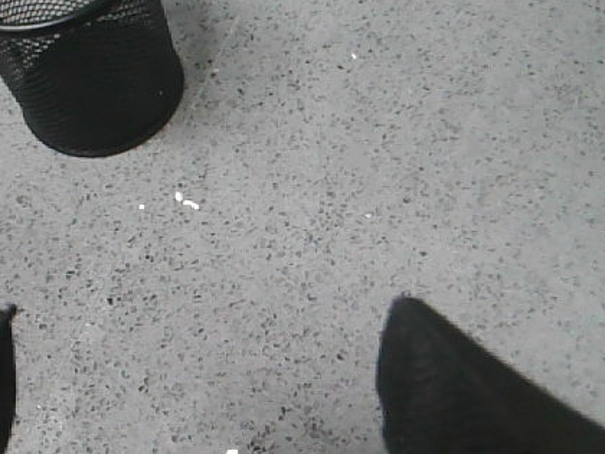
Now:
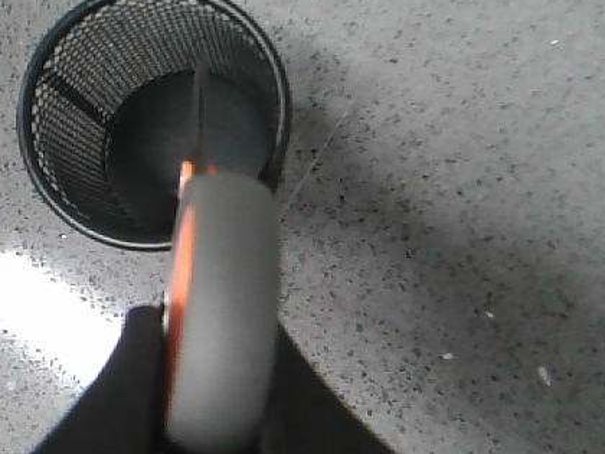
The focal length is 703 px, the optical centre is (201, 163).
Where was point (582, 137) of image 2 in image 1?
[431, 9]
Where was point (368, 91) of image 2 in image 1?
[247, 12]
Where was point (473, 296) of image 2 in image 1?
[370, 140]
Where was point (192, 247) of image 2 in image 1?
moved
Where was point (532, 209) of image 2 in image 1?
[404, 66]
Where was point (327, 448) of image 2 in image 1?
on the gripper
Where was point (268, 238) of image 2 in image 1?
moved
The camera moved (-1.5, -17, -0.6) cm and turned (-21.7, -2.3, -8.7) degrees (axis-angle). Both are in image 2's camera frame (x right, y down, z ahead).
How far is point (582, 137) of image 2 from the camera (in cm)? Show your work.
Same point in image 1: (431, 9)
Lens distortion: small
Without the rotation = (431, 9) rotated by (21.7, 2.3, 8.7) degrees = (552, -267)
Shift in y = -267 - 137 = -404 px
Pixels from centre = -267 - 163 = -430 px
Depth = (focal length * move down - pixels from centre * move ahead) / shift = (703 * (-17) - (-430) * (-0.6)) / (-404) = (-11951 - 258) / (-404) = -12209 / (-404) = 30.2 cm
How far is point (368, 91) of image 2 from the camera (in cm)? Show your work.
Same point in image 1: (247, 12)
Lens distortion: small
Without the rotation = (247, 12) rotated by (21.7, 2.3, 8.7) degrees = (335, -295)
Shift in y = -295 - 91 = -386 px
Pixels from centre = -295 - 163 = -458 px
Depth = (focal length * move down - pixels from centre * move ahead) / shift = (703 * (-17) - (-458) * (-0.6)) / (-386) = (-11951 - 274.8) / (-386) = -12225.8 / (-386) = 31.7 cm
